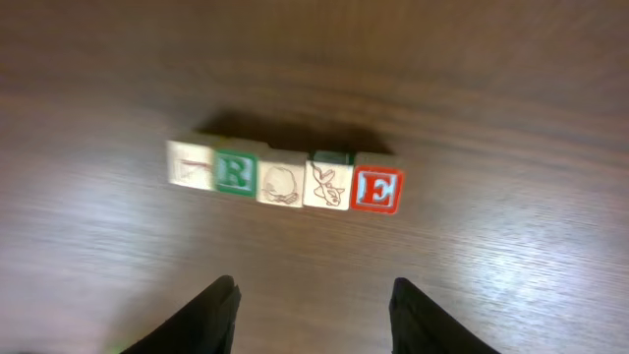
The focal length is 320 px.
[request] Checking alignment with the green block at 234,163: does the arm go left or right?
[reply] To reach the green block at 234,163, the hand has to go left.
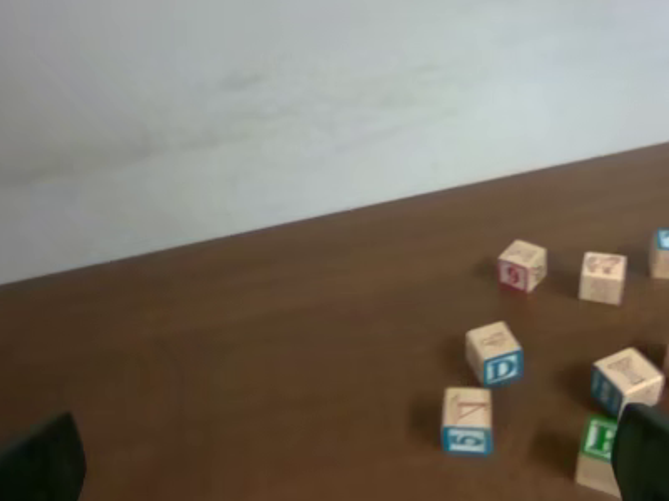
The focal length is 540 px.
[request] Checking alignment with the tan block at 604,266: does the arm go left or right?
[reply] To reach the tan block at 604,266, the hand has to go right.
